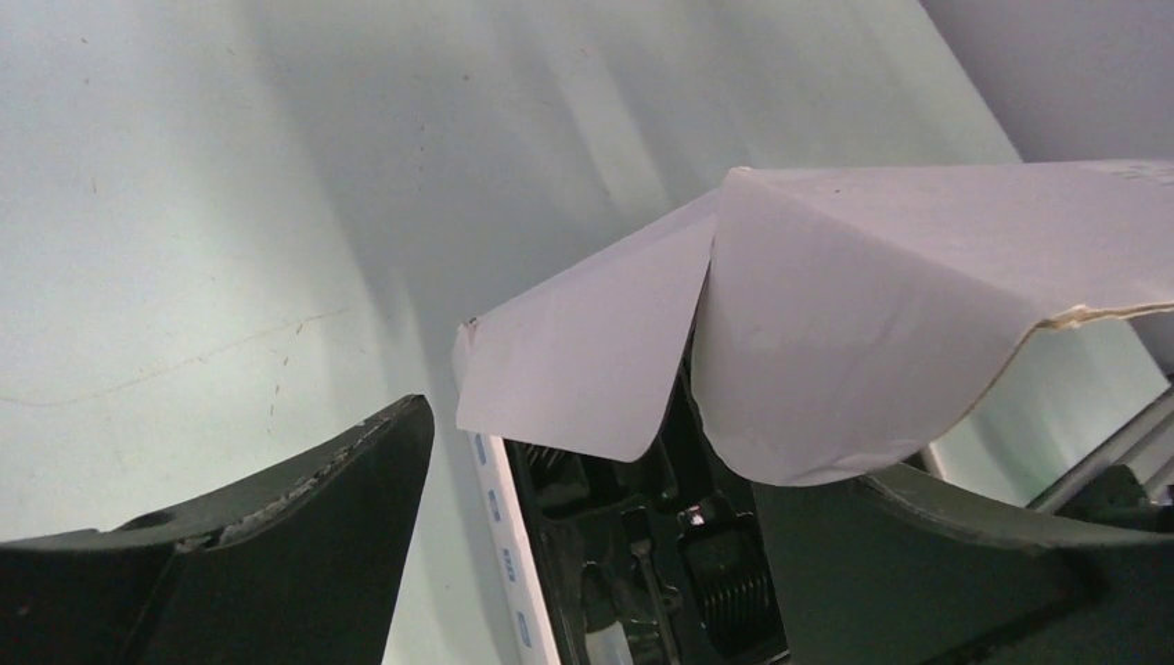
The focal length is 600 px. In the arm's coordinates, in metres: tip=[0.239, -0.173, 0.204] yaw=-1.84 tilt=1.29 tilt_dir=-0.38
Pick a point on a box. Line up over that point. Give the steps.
Box: at (853, 290)
Where the gripper would land: (463, 503)
Offset right in the image ≈ 0.017 m
Offset up in the image ≈ -0.001 m
Image right, in the arm's axes = (cos(yaw), sin(yaw)) = (cos(-1.84), sin(-1.84)) = (-0.266, -0.964)
Image up, in the arm's axes = (-sin(yaw), cos(yaw)) = (0.964, -0.266)
Move = offset right · image right + offset up · image up = 0.017 · (-0.266, -0.964) + (-0.001) · (0.964, -0.266) = (-0.005, -0.016) m
Target = tip + move = (0.239, -0.173) + (-0.005, -0.016) = (0.234, -0.189) m
Distance to move = √((-0.005)² + (-0.016)²) = 0.017 m
Lined up already (within 0.02 m)? 0.017 < 0.02, so yes
